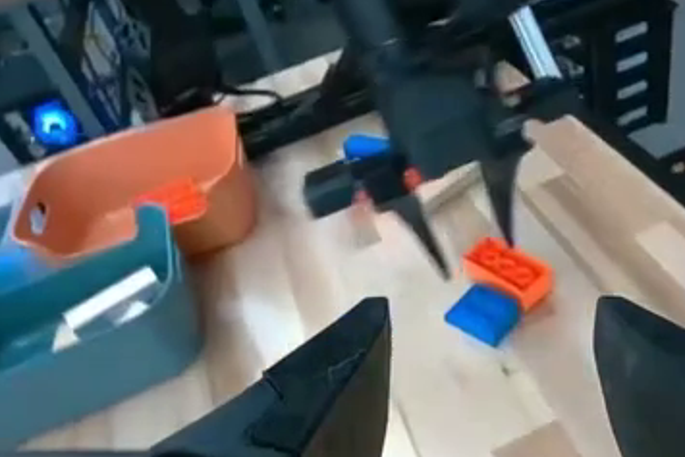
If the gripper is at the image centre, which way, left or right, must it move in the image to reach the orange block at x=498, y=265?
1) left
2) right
2) right
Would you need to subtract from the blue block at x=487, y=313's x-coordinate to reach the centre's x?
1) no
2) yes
2) yes
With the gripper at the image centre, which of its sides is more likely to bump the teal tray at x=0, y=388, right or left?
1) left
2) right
1) left
